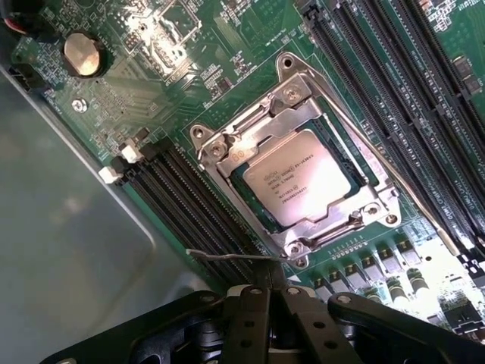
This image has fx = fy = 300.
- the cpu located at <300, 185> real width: 0.042 m
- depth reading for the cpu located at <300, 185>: 0.147 m
